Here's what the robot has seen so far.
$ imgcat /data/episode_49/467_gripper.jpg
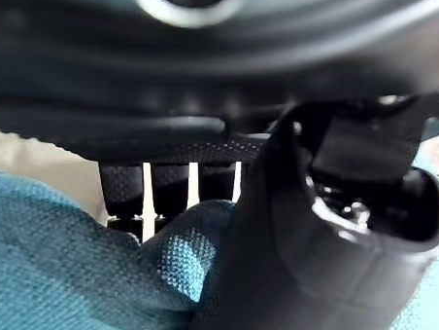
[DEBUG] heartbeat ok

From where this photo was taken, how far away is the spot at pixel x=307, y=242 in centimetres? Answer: 6.0
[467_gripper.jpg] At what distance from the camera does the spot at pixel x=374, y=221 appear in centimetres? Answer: 6.6
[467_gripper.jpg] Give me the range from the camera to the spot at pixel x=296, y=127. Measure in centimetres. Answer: 6.9
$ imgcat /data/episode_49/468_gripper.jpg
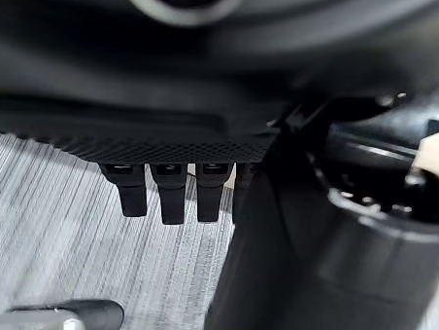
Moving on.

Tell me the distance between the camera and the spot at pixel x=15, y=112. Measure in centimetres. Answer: 5.9
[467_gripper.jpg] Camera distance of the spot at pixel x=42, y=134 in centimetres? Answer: 6.8
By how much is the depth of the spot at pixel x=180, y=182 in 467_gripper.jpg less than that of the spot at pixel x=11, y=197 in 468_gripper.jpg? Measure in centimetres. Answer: 41.4
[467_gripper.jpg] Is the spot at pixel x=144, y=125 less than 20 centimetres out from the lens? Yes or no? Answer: Yes
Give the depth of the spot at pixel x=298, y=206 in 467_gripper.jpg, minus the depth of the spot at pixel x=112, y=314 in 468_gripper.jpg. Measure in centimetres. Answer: -46.5
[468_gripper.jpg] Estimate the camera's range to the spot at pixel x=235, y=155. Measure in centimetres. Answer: 8.4
